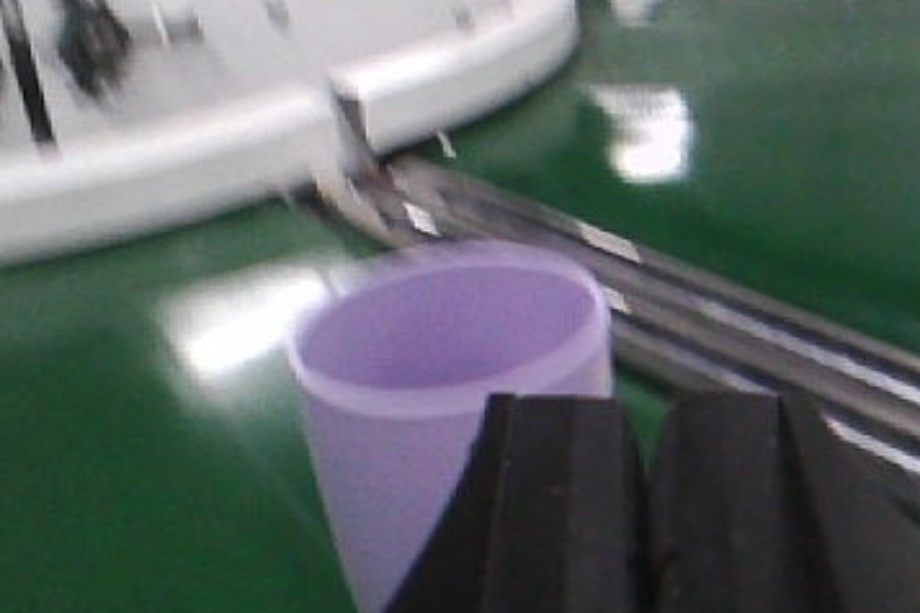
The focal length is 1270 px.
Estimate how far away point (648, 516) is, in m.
0.100
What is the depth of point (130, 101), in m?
1.139
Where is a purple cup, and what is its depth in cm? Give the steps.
Pixel: (441, 328)
Edges: (320, 487), (562, 256)
Span in pixels = √((562 − 320)² + (487 − 256)²) = 335 px
Actual span ≈ 8.5 cm
Depth = focal length × actual span ÷ span in pixels = 1270 × 8.5 ÷ 335 = 32.2 cm
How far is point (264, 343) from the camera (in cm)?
52.8
